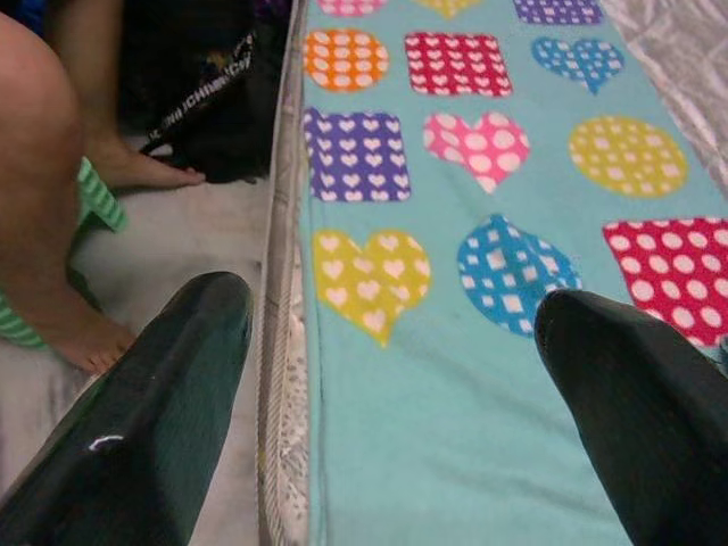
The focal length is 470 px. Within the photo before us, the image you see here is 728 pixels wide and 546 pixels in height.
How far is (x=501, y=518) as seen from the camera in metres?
0.332

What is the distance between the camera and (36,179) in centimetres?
44.7

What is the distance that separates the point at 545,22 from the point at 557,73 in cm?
13.0

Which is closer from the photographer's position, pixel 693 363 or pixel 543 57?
pixel 693 363

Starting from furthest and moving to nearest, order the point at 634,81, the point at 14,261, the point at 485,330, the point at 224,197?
the point at 224,197 → the point at 634,81 → the point at 14,261 → the point at 485,330

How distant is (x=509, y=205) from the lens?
0.505 meters

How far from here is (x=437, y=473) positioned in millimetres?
349

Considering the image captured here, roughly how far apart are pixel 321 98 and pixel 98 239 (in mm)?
648

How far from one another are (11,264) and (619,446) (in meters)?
0.642

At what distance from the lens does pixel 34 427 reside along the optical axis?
77.1 centimetres

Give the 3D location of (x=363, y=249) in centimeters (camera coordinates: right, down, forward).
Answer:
(-0.4, -2.4, 46.4)

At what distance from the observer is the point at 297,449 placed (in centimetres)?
36.5

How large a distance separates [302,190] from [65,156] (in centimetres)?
23.2

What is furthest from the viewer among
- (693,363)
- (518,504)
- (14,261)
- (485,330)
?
(14,261)

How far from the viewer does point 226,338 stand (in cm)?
8.5

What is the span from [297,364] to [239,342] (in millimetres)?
315

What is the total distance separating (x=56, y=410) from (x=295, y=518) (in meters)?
0.656

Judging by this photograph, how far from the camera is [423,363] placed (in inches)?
15.67

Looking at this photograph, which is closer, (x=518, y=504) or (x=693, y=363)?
(x=693, y=363)

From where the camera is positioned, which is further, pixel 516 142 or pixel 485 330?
pixel 516 142

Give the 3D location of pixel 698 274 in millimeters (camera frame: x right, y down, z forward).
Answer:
(333, 1, 461)

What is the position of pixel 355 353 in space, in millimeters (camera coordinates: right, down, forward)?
(-10, 70, 402)

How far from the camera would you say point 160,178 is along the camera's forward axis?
100.3 centimetres
